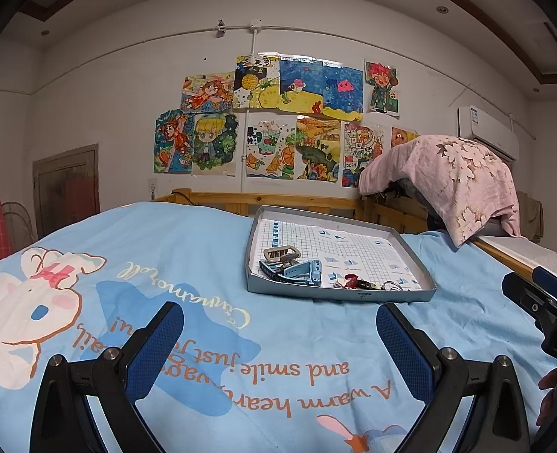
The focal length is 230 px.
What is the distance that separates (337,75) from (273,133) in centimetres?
53.7

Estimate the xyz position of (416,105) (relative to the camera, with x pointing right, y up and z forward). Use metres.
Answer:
(0.906, 0.814, 1.187)

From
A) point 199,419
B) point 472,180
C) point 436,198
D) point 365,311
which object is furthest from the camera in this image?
point 436,198

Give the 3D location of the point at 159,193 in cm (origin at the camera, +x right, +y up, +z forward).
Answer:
(-71.2, 20.4, 125.0)

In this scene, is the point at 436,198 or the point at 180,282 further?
the point at 436,198

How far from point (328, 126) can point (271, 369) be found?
4.160 feet

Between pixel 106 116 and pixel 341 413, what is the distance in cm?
177.2

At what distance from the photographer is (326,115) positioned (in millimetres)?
1195

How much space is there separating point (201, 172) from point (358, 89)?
1.05m

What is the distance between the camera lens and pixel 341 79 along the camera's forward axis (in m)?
1.14

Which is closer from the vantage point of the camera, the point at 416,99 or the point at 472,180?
the point at 472,180

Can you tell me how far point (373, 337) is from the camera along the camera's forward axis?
10.28 inches

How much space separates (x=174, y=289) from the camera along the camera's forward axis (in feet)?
0.92

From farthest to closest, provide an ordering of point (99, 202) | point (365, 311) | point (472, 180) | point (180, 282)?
point (99, 202)
point (472, 180)
point (365, 311)
point (180, 282)

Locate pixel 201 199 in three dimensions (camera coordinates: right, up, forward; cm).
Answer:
(-42.4, 15.1, 123.1)

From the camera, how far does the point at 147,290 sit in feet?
0.82

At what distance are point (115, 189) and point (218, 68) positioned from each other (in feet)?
3.23

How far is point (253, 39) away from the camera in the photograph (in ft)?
3.45

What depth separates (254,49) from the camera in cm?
107.3

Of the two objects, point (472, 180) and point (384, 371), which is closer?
point (384, 371)

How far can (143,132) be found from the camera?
1151mm

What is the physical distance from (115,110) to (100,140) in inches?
8.45

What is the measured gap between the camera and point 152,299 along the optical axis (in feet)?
0.81
